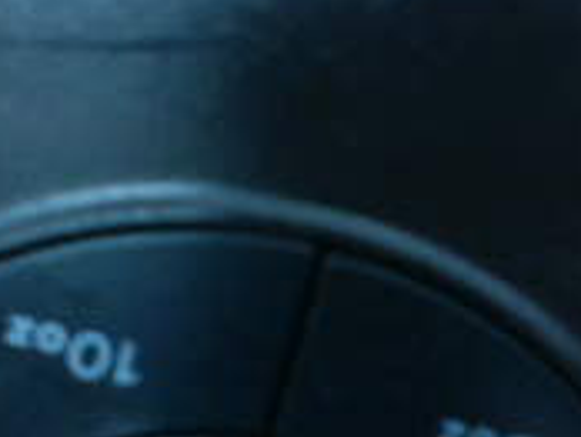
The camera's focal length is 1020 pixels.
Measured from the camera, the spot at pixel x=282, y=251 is 61 millimeters away.
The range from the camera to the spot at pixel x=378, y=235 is 61 millimeters.
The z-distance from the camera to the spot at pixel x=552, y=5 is 58 millimeters.
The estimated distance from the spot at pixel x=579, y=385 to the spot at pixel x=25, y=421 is 34 millimeters.
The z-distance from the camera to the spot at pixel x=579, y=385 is 64 millimeters.
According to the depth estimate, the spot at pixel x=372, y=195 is 61 millimeters from the camera.
